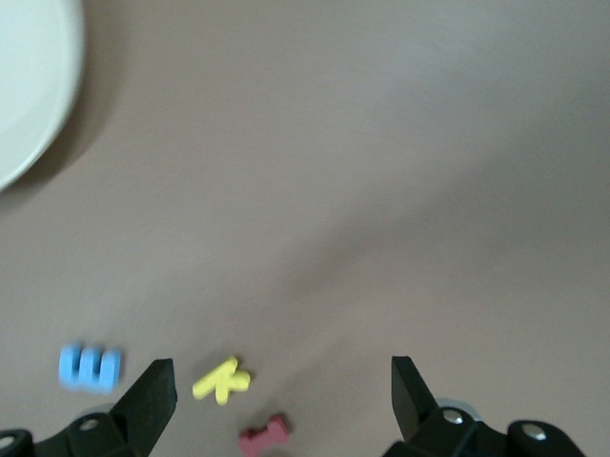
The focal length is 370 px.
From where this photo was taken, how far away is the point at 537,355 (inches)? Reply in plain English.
I'd estimate 9.5 in.
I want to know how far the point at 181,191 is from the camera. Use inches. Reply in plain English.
Roughly 9.3 in from the viewpoint.
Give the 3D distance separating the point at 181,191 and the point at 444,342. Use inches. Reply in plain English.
7.8 in or so.
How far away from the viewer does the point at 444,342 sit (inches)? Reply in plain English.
Around 9.5 in.
